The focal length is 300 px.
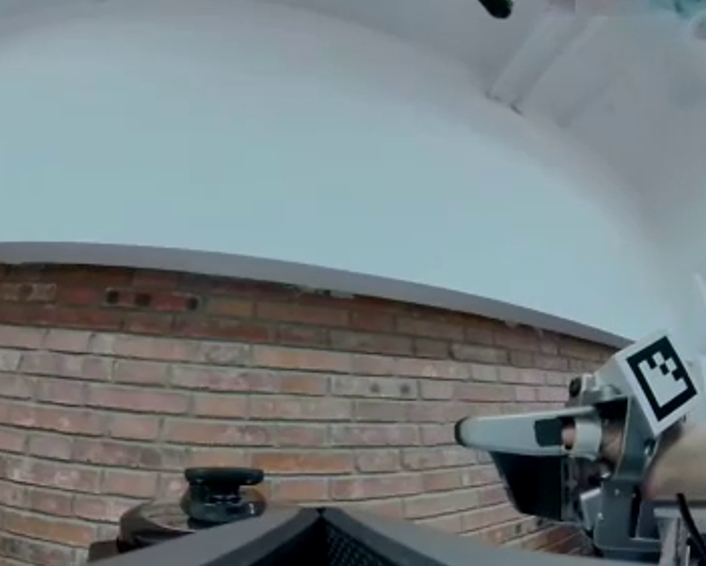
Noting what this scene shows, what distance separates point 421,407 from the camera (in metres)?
0.73

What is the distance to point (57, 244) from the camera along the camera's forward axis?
47.3 centimetres

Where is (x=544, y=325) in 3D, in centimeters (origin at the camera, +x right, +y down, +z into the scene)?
(65.9, 11.8, 97.2)

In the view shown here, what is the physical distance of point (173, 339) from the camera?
0.59 m

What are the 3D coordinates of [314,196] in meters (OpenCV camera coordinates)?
(-0.088, -0.209, 0.736)

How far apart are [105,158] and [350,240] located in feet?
2.04

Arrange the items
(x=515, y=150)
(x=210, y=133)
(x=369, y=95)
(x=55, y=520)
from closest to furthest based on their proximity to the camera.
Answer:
(x=55, y=520) → (x=210, y=133) → (x=369, y=95) → (x=515, y=150)

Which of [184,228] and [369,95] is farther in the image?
[369,95]

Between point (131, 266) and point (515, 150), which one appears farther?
point (515, 150)

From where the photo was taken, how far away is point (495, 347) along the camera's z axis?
923 mm

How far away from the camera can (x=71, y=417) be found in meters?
0.42

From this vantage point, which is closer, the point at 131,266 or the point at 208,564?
the point at 208,564

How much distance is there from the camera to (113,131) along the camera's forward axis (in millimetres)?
641

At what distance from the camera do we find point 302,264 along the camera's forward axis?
63.8 cm

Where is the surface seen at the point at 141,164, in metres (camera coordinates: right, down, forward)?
(-0.475, -0.302, 0.618)

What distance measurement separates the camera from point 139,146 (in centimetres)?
64.3

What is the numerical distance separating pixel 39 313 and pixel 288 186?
66.3 centimetres

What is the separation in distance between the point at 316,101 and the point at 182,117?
1.362 ft

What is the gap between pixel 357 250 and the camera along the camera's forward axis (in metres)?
0.70

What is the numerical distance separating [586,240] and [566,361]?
594 millimetres

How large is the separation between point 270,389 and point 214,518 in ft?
1.28

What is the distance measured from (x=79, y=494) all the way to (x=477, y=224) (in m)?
1.23

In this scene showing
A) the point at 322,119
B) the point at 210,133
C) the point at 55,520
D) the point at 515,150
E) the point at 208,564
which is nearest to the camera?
the point at 208,564
